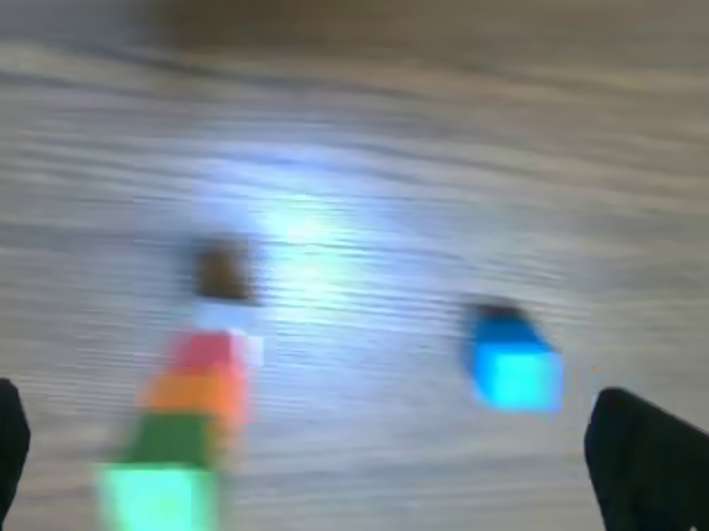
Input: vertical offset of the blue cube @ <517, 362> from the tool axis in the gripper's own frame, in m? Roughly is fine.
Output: 0.08 meters down.
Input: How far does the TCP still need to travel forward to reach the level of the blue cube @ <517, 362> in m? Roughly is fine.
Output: Approximately 0.11 meters.
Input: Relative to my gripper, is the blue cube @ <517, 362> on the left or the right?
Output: Right.
